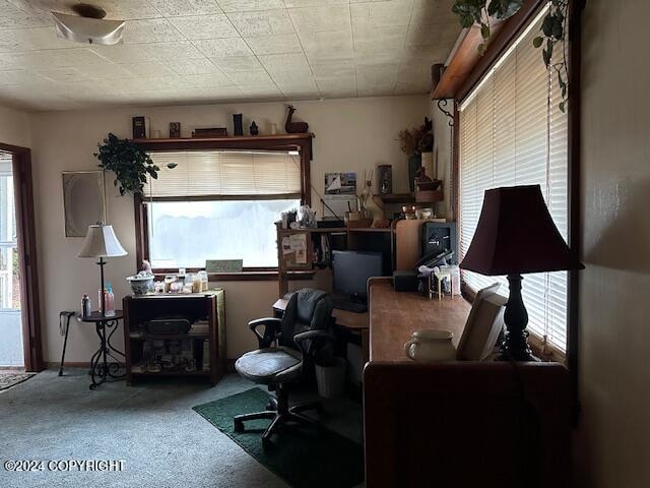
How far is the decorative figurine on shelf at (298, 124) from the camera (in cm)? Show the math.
Opposite edges: (291, 105), (291, 133)
True size ≈ 25.1 cm
Size in the image = 133 - 105 = 28 px
Focal length ≈ 440 px
Distance from the camera = focal length · true size / size in the image = 440 · 25.1 / 28 = 394.4 cm
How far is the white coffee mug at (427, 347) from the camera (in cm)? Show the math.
Opposite edges: (404, 347), (455, 347)
True size ≈ 15.9 cm
Size in the image = 455 - 404 = 51 px
Distance from the camera = focal length · true size / size in the image = 440 · 15.9 / 51 = 137.2 cm
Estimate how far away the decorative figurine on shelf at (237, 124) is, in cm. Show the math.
Opposite edges: (237, 113), (238, 136)
True size ≈ 20.5 cm
Size in the image = √((238 - 237)² + (136 - 113)²) = 23 px
Distance from the camera = focal length · true size / size in the image = 440 · 20.5 / 23 = 392.2 cm
